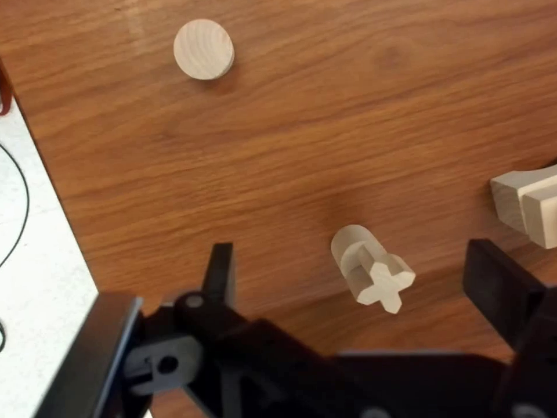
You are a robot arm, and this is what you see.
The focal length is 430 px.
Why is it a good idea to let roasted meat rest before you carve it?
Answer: Resting helps the meat hold on to its juices, so less runs out when it's cut.
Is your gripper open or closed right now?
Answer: It's open.
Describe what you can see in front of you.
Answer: I'm looking down at a brown wood-grain surface with a few pale wooden blocks on it, including a round one and one with a flower-like end. Another pale block is at the right edge, and a white area with a thin dark cord is on the left. My dark gripper takes up the bottom of the view.
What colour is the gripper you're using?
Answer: My gripper is mostly black.
Range to the lone cylinder at 204,49? Give it in inches. Reply in plain English.
Answer: The range from the camera to the lone cylinder at 204,49 is 8.2 inches.
Using depth, how far is the lone cylinder at 204,49 from the spot at pixel 452,252? Give it in inches. Reply in plain English.
Answer: Measured in 3D, the distance from the lone cylinder at 204,49 to the spot at pixel 452,252 is 7.8 inches.
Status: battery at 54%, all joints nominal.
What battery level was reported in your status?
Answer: 54%
